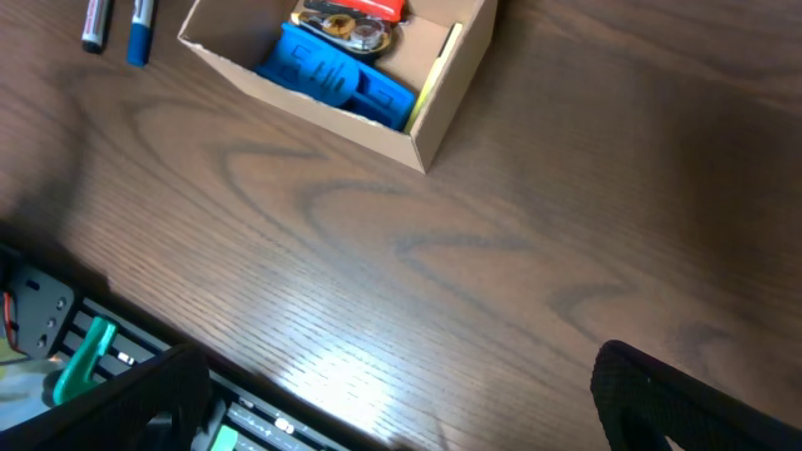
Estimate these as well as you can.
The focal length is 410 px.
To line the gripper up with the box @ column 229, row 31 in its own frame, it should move 14 centimetres left and 8 centimetres up.
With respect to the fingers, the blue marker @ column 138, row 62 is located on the left.
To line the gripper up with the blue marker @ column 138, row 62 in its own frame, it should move 26 centimetres left and 5 centimetres up.
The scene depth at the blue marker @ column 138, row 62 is 40 centimetres.
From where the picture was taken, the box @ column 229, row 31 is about 33 centimetres away.
